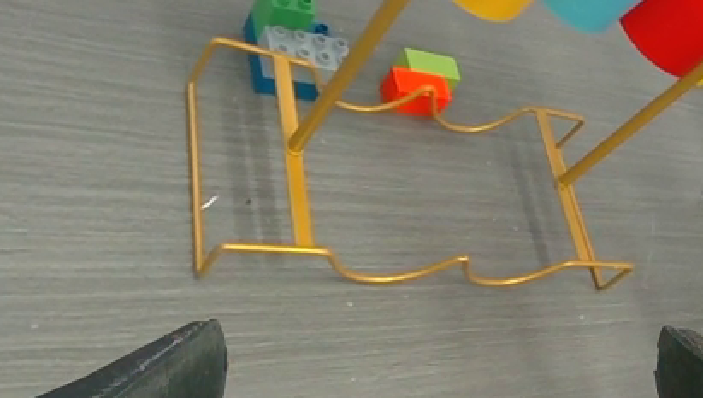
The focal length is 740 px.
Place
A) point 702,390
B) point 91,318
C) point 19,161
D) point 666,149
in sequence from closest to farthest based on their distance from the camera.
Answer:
point 702,390 → point 91,318 → point 19,161 → point 666,149

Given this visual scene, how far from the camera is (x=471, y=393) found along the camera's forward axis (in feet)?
1.65

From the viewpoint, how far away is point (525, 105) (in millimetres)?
702

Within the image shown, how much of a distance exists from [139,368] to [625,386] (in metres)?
0.53

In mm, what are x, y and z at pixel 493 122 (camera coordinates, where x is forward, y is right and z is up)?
(660, 129, 69)

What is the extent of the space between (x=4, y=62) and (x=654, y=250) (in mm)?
547

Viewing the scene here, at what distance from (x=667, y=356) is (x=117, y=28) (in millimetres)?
486

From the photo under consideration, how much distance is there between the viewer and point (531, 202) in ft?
2.08

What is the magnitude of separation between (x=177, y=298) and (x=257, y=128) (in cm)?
14.9

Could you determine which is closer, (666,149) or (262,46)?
(262,46)

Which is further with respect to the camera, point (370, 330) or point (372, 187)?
point (372, 187)

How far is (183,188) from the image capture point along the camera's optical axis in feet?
1.63

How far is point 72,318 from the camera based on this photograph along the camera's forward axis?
42.4 centimetres

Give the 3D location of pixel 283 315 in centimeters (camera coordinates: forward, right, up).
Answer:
(47.7, -4.2, -7.5)

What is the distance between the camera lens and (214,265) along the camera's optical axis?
1.562ft

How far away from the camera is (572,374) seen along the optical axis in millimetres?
551

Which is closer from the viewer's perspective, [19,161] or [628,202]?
[19,161]

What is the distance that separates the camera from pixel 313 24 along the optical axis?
60.4cm

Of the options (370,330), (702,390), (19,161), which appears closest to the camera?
(702,390)

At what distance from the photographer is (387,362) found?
489 millimetres

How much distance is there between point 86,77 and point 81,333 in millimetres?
178

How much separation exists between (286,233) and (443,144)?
0.18 metres

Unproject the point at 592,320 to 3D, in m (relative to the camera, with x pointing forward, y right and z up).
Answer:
(0.590, 0.202, -0.101)
